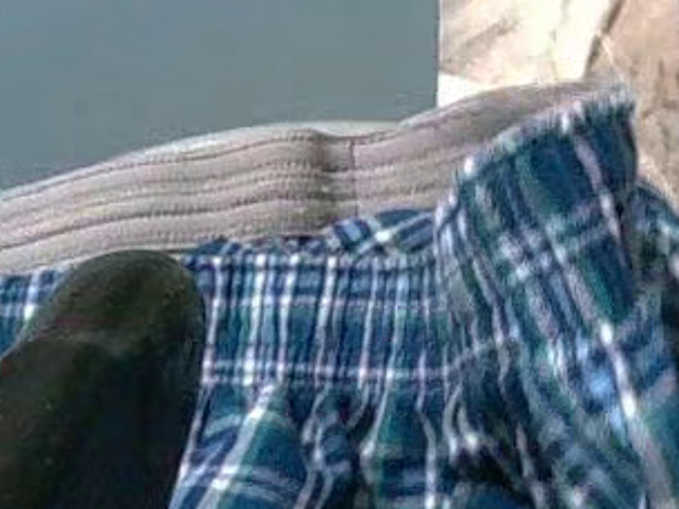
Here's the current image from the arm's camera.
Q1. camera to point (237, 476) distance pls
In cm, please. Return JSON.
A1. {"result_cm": 13.0}

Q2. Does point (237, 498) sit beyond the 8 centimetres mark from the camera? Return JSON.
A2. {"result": true}

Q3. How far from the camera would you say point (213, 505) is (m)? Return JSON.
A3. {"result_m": 0.127}

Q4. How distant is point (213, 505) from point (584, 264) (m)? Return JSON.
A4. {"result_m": 0.061}

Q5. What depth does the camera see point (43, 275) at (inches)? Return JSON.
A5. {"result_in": 7.3}

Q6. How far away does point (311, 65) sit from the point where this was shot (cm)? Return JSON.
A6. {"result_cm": 34.2}

